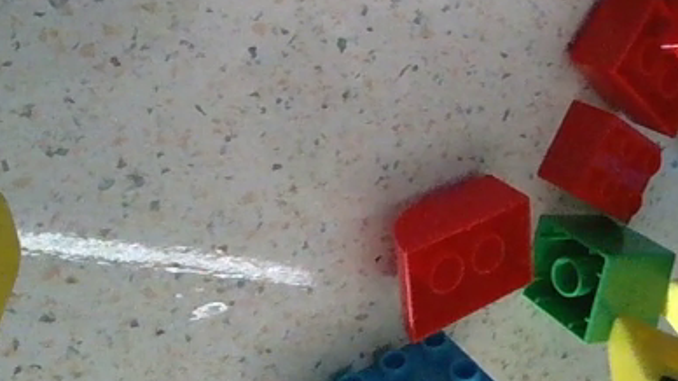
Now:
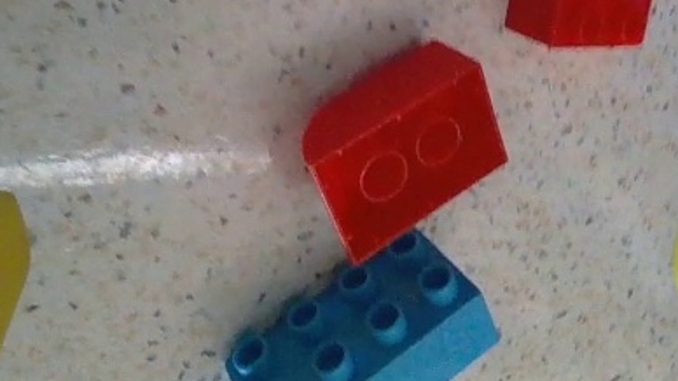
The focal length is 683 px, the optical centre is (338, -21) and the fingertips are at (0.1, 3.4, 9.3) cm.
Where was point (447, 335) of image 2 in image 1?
out of view
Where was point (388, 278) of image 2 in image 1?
[421, 366]
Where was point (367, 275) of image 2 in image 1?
[405, 360]
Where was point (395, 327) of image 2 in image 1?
out of view
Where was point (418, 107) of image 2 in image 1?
[483, 223]
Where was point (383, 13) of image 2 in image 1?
[456, 146]
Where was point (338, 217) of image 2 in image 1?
[412, 298]
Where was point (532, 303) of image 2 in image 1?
out of view
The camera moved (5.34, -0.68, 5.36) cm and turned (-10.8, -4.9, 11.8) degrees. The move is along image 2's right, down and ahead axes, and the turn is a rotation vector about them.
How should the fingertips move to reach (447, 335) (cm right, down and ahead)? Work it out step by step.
Match in image 1: out of view, so can't triangulate
Depth by eye ~ 16.7 cm
Right of the camera = (x - centre x) * depth / focal length = (447 - 338) * 16.7 / 683 = 2.7 cm
Down from the camera = (y - centre y) * depth / focal length = (335 - (-21)) * 16.7 / 683 = 8.7 cm
From the fingertips = (right, down, depth) - fingertips = (2.7, 8.7, 16.7) - (0.1, 3.4, 9.3) = (2.6, 5.3, 7.4) cm
Between the fingers? no
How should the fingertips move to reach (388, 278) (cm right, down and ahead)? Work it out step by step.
Match in image 1: (421, 366)
Lens distortion: small
Corrected for the turn = (421, 366) rotated by (10.8, 4.9, -11.8) degrees = (532, 188)
Parallax in x = 532 - 388 = 144 px
Pixels from centre = 532 - 338 = 194 px
Depth = (focal length * move right - pixels from centre * move ahead) / parallax = (683 * 5.34 - 194 * 5.36) / 144 = (3647.22 - 1039.84) / 144 = 2607.38 / 144 = 18.1 cm
Right of the camera = (x - centre x) * depth / focal length = (388 - 338) * 18.1 / 683 = 1.3 cm
Down from the camera = (y - centre y) * depth / focal length = (278 - (-21)) * 18.1 / 683 = 7.9 cm
From the fingertips = (right, down, depth) - fingertips = (1.3, 7.9, 18.1) - (0.1, 3.4, 9.3) = (1.2, 4.5, 8.8) cm
Between the fingers? no
